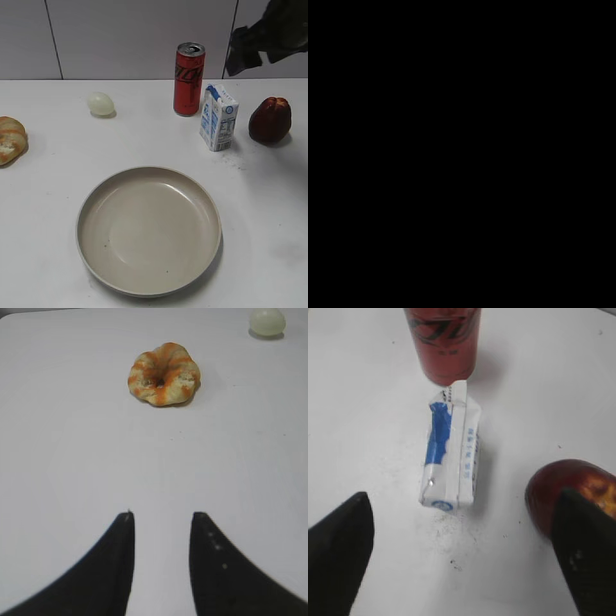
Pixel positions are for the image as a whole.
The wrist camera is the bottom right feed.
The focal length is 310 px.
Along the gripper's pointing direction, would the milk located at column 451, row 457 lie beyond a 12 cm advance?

No.

